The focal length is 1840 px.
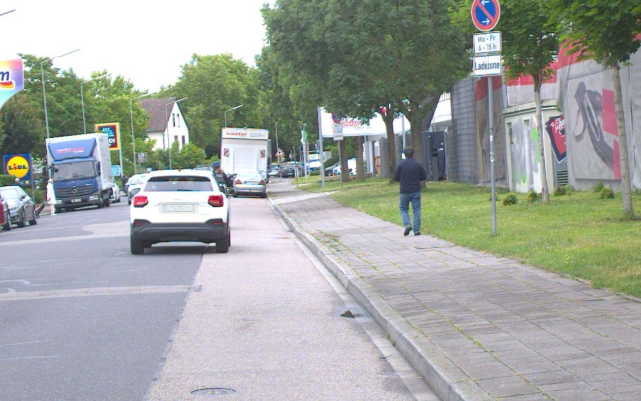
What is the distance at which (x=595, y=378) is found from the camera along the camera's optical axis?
11.2 m

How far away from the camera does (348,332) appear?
17.1m

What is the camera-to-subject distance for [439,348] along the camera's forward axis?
13950 millimetres

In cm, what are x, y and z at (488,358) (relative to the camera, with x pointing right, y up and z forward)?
(118, -111, 1295)

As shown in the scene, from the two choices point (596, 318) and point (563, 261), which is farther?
point (563, 261)

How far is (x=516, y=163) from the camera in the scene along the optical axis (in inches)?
2459

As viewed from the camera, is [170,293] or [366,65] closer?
[170,293]

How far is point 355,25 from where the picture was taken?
194 ft

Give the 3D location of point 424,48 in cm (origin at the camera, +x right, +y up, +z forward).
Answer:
(332, 482, 5881)

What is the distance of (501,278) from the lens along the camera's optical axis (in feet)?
67.6

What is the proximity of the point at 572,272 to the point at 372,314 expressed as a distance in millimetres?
2879

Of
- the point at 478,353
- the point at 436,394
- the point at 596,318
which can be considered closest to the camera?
the point at 436,394

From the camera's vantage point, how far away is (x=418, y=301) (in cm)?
1852

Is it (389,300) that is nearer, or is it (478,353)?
(478,353)

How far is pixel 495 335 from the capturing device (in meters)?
14.6

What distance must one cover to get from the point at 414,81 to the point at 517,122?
370 centimetres

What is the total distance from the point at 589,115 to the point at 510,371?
1416 inches

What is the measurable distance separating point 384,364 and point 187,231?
60.9 feet

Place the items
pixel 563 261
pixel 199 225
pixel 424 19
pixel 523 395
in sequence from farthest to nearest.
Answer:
pixel 424 19 > pixel 199 225 > pixel 563 261 > pixel 523 395

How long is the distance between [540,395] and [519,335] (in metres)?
3.57

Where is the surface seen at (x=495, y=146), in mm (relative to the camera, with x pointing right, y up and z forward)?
(6407, 1977, 67424)

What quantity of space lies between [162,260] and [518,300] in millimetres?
13872

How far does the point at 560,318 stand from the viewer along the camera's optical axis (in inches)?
601
